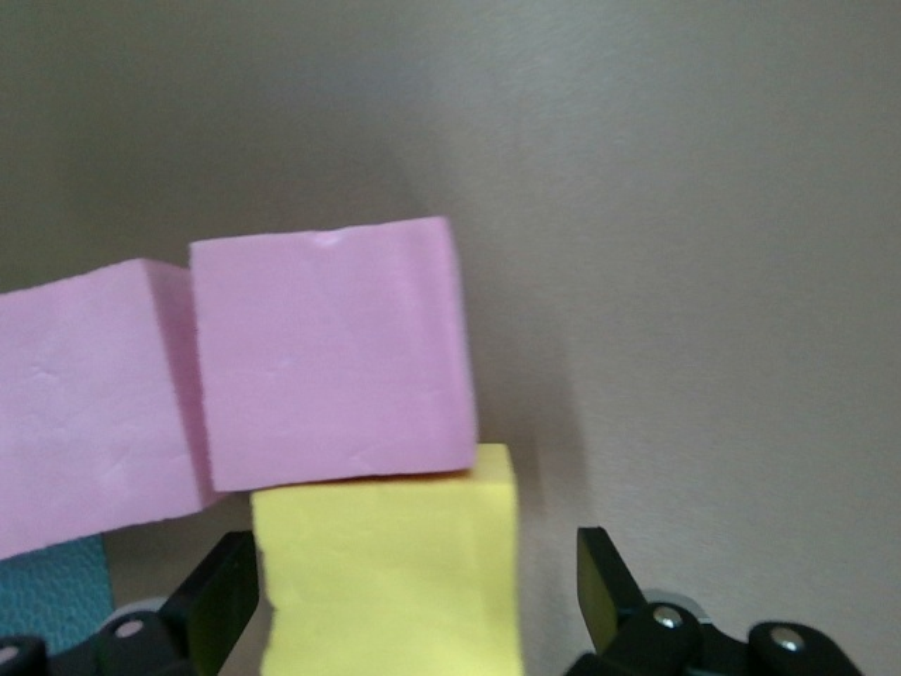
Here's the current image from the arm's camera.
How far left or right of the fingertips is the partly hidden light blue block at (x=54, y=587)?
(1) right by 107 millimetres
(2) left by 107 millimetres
(2)
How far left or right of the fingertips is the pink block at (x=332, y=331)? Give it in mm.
Left by 18 millimetres.
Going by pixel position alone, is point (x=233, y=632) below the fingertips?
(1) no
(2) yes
(2)
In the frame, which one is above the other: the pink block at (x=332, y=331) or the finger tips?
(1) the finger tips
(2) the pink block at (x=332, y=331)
(2)
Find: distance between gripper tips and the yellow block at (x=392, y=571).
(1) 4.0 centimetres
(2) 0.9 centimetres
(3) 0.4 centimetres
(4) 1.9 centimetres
(1)
